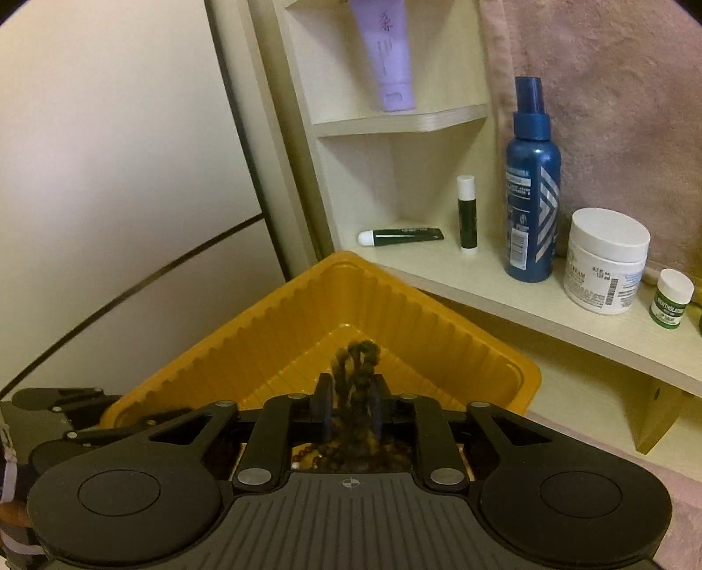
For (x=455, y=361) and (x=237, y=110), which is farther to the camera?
(x=237, y=110)

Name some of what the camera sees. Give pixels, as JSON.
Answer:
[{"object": "dark beaded strand", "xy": [357, 372]}]

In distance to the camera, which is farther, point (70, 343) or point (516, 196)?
point (70, 343)

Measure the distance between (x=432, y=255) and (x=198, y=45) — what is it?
42.3cm

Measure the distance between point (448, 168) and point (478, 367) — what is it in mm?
185

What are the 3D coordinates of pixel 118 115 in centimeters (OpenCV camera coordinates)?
(-29.0, -23.1, 29.0)

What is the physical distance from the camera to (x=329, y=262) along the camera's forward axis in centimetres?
29.8

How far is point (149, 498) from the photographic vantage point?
4.3 cm

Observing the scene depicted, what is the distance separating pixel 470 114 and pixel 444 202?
0.11 metres

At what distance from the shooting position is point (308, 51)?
21.3cm

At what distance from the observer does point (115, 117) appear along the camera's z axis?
288mm

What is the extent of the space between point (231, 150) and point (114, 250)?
21.6 cm

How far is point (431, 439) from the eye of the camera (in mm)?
69

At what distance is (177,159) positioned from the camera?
1.215ft

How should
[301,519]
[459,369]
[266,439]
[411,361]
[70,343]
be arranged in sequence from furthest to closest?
[70,343]
[411,361]
[459,369]
[266,439]
[301,519]

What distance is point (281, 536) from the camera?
0.04 metres

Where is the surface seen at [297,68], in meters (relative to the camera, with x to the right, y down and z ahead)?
(-0.041, -0.183, 0.214)

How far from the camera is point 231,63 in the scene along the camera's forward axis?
352mm
